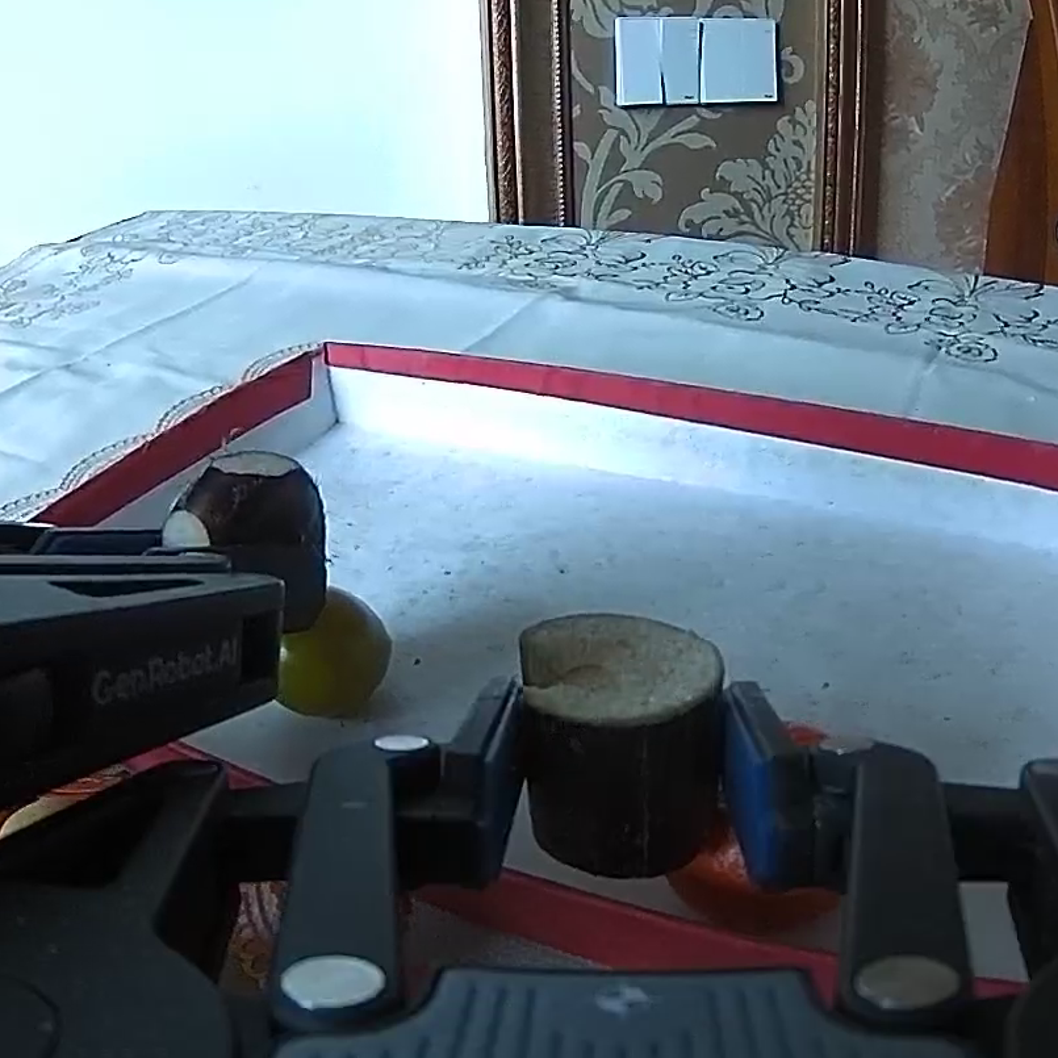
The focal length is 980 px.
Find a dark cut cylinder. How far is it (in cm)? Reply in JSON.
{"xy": [623, 695], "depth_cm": 12.8}
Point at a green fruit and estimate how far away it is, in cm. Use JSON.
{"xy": [331, 665], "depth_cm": 21.6}
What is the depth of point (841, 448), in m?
0.307
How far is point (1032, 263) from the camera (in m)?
1.113
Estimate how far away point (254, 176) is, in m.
0.907
